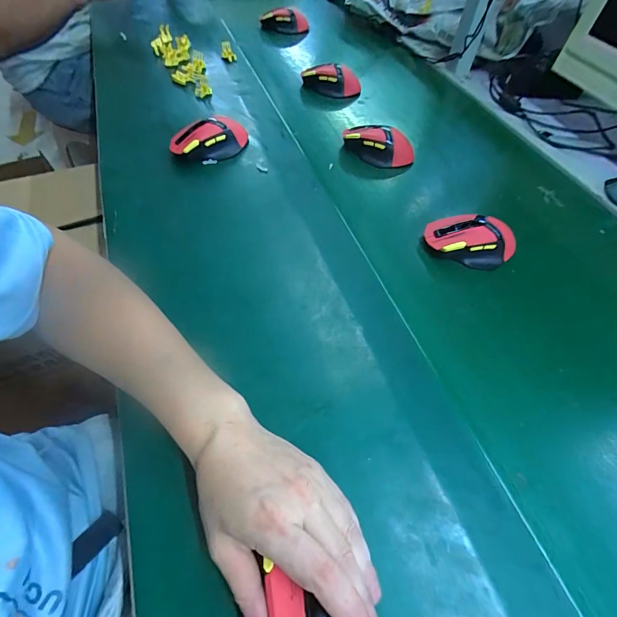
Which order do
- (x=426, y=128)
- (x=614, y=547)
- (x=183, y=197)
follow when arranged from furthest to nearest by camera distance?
(x=426, y=128) → (x=183, y=197) → (x=614, y=547)

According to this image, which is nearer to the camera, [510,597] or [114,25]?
[510,597]

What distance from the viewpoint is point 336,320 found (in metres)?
0.379

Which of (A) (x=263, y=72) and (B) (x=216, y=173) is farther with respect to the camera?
(A) (x=263, y=72)

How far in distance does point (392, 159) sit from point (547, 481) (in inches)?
18.22

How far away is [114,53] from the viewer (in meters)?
0.889

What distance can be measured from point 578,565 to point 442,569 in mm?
114

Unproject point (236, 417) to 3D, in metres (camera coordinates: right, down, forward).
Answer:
(-0.057, 0.086, 0.274)

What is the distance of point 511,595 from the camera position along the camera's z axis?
0.836 ft

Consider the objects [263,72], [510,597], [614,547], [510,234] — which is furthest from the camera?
[263,72]

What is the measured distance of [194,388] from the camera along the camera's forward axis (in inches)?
10.84

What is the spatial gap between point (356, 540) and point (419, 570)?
0.067 m

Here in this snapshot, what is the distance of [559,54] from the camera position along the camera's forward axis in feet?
1.985

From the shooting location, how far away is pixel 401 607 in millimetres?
251

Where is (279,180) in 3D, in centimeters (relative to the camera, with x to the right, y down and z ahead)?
(-4.3, -19.2, 51.7)

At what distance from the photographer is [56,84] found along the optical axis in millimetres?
1002

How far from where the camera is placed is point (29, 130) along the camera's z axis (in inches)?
72.46

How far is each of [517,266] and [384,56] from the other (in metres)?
0.655

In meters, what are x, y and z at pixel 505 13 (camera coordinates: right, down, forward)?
(0.384, -0.576, 0.672)

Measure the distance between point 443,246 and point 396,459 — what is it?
0.857 feet

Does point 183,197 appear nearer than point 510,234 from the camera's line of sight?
No

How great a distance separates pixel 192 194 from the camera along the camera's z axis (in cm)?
50.1

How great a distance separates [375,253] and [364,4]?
0.757 m
